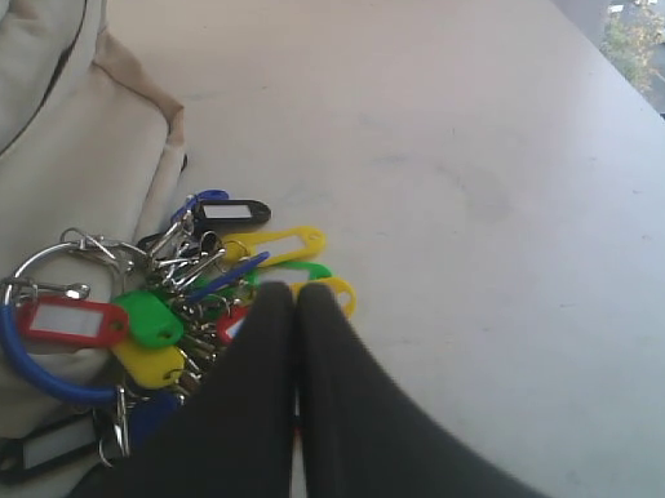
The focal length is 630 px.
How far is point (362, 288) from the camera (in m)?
0.333
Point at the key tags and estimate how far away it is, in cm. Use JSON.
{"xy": [149, 323], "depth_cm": 29.5}
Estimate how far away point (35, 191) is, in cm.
33.1
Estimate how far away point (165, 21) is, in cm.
62.3
